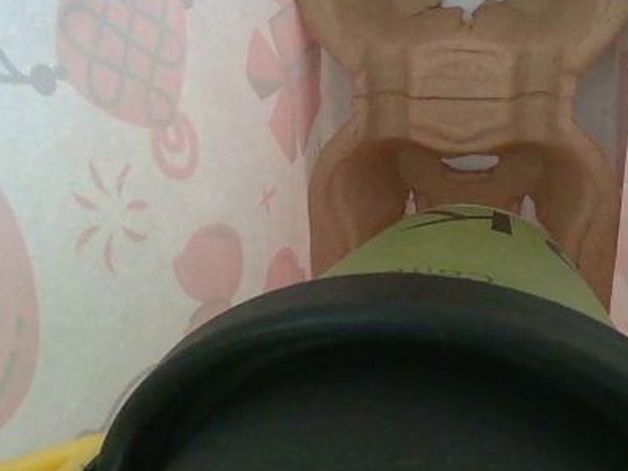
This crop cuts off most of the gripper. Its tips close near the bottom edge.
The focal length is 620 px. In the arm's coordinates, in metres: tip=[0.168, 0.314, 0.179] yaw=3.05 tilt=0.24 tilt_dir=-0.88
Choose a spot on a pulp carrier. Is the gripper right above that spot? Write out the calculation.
Pulp carrier: at (465, 11)
Spot straight below the gripper: (478, 202)
Offset right in the image ≈ -0.006 m
Offset up in the image ≈ 0.073 m
Image right, in the arm's axes = (cos(yaw), sin(yaw)) = (cos(3.05), sin(3.05)) = (-0.996, 0.091)
Image up, in the arm's axes = (-sin(yaw), cos(yaw)) = (-0.091, -0.996)
Move = offset right × image right + offset up × image up = -0.006 × (-0.996, 0.091) + 0.073 × (-0.091, -0.996) = (-0.001, -0.073) m
Target = tip + move = (0.168, 0.314) + (-0.001, -0.073) = (0.167, 0.241) m
Distance to move = √((-0.001)² + (-0.073)²) = 0.073 m
Lined up (within 0.02 m)? 0.073 ≥ 0.02, so no
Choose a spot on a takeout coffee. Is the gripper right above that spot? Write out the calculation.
Takeout coffee: at (433, 452)
Spot straight below the gripper: (478, 202)
Offset right in the image ≈ 0.008 m, ignoring height (the point only appears left of the landing spot because of the viewpoint)
Offset up in the image ≈ 0.024 m, ignoring height (the point only appears below the landing spot because of the viewpoint)
Image right, in the arm's axes = (cos(yaw), sin(yaw)) = (cos(3.05), sin(3.05)) = (-0.996, 0.091)
Image up, in the arm's axes = (-sin(yaw), cos(yaw)) = (-0.091, -0.996)
Move = offset right × image right + offset up × image up = 0.008 × (-0.996, 0.091) + 0.024 × (-0.091, -0.996) = (-0.010, -0.023) m
Target = tip + move = (0.168, 0.314) + (-0.010, -0.023) = (0.158, 0.291) m
Distance to move = √((-0.010)² + (-0.023)²) = 0.025 m
Lined up (within 0.02 m)? 0.025 ≥ 0.02, so no
